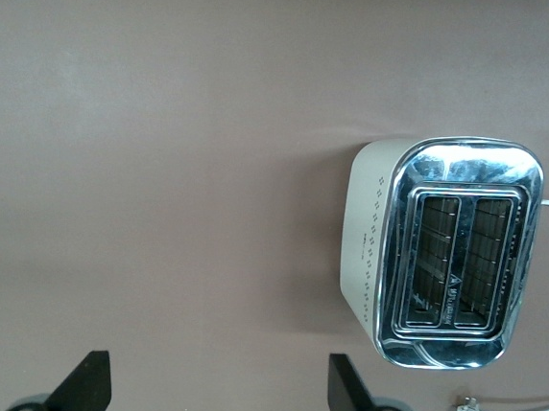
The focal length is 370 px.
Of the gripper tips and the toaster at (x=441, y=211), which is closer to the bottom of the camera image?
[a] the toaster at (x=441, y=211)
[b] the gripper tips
[b] the gripper tips
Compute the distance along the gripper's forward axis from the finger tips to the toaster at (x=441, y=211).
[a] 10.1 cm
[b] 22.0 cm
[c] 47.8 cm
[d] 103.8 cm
[b] 22.0 cm
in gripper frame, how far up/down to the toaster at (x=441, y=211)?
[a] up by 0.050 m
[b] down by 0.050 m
[a] up by 0.050 m
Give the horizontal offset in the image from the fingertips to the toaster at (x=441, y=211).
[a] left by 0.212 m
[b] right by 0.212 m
[b] right by 0.212 m
